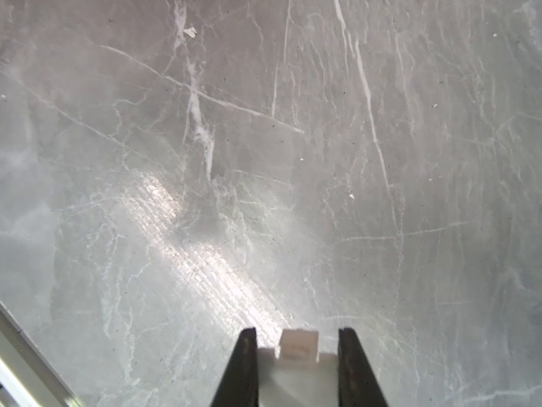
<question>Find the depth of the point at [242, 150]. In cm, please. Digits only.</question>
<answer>19.1</answer>
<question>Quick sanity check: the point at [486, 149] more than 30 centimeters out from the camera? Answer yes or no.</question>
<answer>No.</answer>
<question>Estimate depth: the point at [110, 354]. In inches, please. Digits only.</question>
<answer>8.5</answer>
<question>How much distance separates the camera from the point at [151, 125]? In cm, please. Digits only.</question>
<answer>19.9</answer>
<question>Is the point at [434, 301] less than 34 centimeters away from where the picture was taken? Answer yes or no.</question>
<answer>Yes.</answer>
